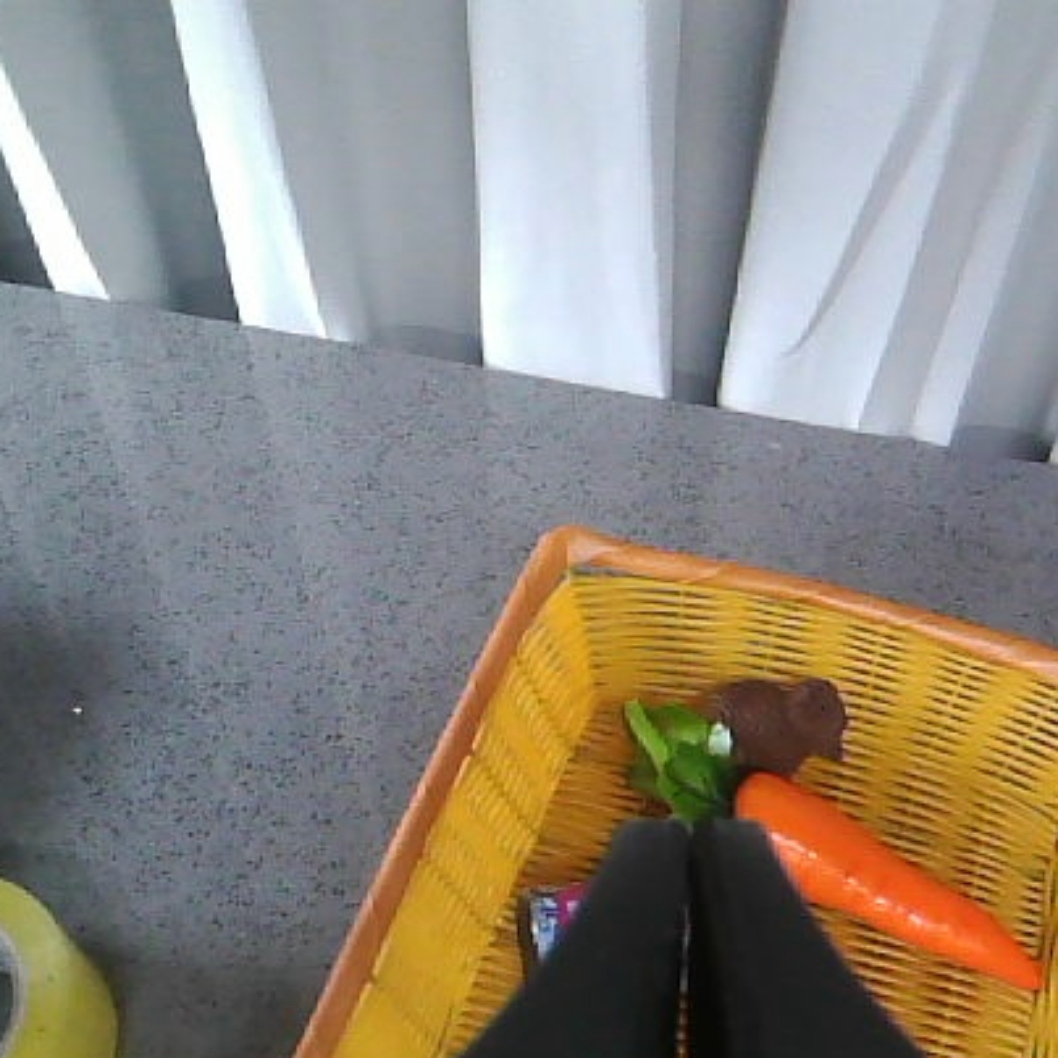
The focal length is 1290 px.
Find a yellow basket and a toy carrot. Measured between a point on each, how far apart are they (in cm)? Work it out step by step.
Yellow basket: at (1030, 773), depth: about 55.7 cm
Toy carrot: at (833, 854), depth: about 49.9 cm
Offset in the image plane: about 9.4 cm
Depth offset = 55.7 - 49.9 = 5.8 cm
Straight-line distance = sqrt(offset in the image plane^2 + depth offset^2) = sqrt(9.4^2 + 5.8^2) = 11.0 cm
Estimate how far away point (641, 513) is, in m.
0.65
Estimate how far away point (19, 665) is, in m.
0.57
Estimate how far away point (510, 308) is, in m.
0.68
